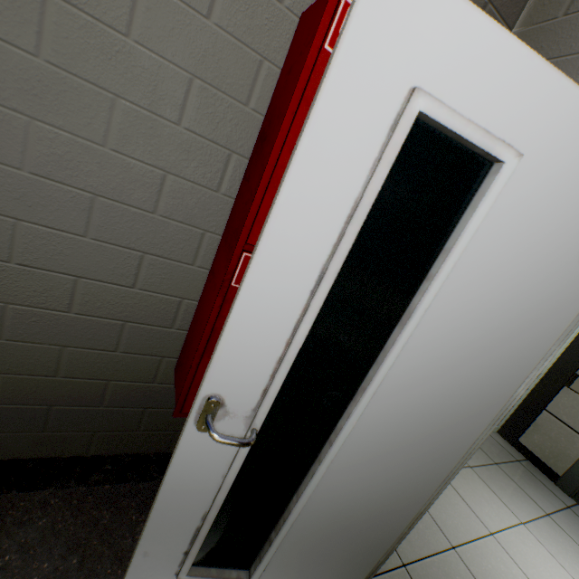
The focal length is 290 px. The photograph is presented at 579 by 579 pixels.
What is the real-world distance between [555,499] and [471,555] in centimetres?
178

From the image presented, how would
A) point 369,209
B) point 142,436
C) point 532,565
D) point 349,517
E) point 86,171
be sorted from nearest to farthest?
point 369,209
point 86,171
point 349,517
point 142,436
point 532,565

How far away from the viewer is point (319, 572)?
47.8 inches

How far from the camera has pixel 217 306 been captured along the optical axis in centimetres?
109

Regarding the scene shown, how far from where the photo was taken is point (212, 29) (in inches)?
37.7

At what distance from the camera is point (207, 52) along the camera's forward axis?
0.98 meters

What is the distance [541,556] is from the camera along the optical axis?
7.12 ft

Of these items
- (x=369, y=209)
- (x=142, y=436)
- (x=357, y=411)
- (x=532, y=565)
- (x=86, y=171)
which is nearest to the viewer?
(x=369, y=209)

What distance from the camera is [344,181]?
654mm

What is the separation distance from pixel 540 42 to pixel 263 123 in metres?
1.22

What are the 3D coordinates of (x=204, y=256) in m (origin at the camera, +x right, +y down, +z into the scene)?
(-0.37, -0.15, 1.28)

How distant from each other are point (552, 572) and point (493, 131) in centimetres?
313

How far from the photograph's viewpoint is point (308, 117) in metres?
0.62

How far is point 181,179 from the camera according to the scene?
1116 millimetres

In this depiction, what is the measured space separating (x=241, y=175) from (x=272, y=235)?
2.08 ft

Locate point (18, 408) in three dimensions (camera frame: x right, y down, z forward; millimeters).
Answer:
(-1197, 526, 1279)

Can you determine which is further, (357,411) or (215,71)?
(215,71)

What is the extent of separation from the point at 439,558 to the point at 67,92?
9.72 feet

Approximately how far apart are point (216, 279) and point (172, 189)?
0.38m

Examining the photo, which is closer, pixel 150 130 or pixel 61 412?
pixel 150 130

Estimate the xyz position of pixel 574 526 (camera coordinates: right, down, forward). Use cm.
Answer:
(262, 218, 266)

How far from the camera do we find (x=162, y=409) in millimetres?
1563

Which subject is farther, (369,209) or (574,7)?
(574,7)
